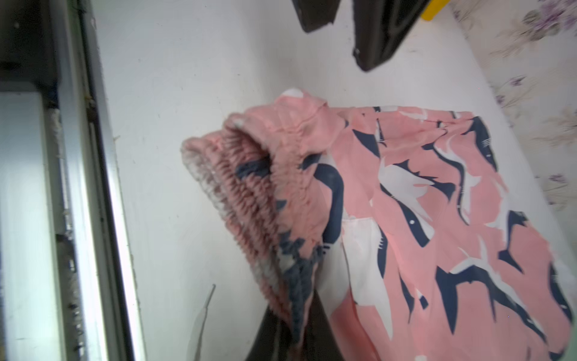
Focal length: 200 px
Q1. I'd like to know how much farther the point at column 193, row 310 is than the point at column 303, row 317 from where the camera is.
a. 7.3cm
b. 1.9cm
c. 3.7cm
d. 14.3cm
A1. a

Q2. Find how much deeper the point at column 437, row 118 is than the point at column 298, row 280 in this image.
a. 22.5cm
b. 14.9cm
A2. a

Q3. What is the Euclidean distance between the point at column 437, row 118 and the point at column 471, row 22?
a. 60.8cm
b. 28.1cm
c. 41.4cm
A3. c

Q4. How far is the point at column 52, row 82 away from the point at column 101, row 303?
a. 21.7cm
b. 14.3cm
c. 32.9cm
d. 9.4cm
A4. b

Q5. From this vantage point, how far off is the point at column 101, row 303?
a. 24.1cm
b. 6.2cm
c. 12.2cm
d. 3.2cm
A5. c

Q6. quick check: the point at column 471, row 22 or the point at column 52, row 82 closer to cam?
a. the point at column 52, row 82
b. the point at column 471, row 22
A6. a

